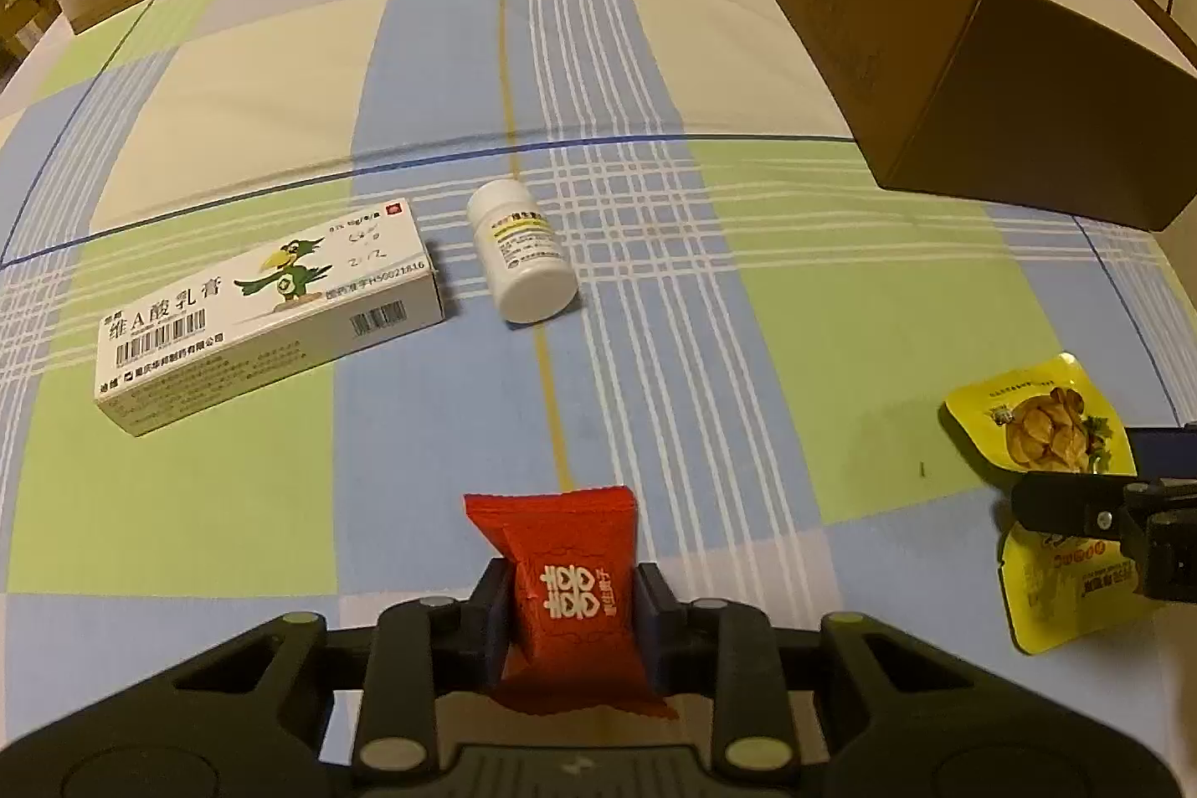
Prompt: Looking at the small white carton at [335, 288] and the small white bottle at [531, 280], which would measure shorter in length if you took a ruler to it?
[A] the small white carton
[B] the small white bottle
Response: [B]

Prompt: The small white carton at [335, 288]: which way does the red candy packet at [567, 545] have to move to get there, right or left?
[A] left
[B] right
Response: [A]

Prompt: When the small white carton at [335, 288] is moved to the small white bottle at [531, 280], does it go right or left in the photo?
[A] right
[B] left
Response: [A]

